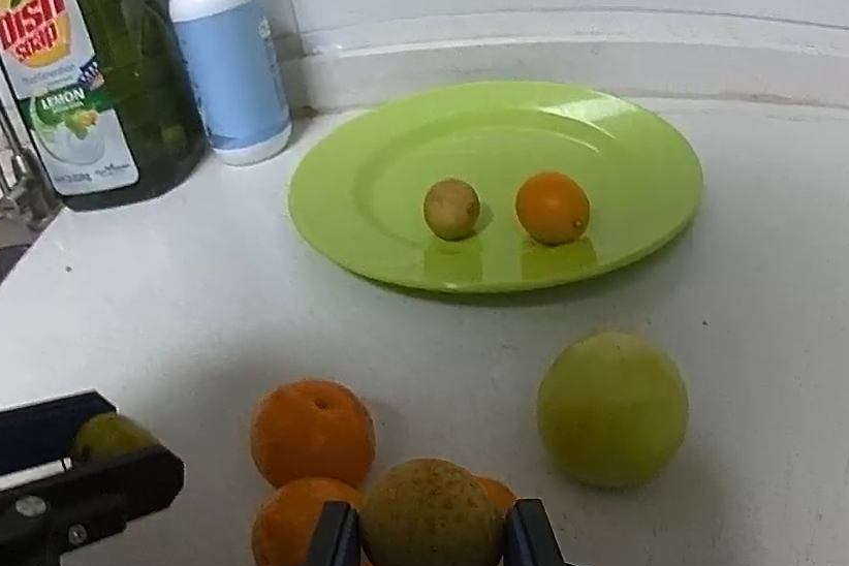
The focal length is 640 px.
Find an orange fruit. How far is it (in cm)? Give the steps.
Location: (309, 427)
Endpoints: (250, 433), (373, 432)
Apparent size = sqrt((373 - 250)^2 + (433 - 432)^2) = 123 px
Physical size: about 4.0 cm
Distance = focal length * physical size / apparent size = 640 * 4.0 / 123 = 20.8 cm
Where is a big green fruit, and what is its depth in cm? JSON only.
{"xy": [614, 408], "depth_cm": 18.3}
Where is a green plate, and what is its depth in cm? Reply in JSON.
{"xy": [360, 184], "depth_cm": 35.1}
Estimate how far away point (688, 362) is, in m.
0.241
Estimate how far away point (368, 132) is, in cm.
38.4
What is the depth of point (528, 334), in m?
0.263
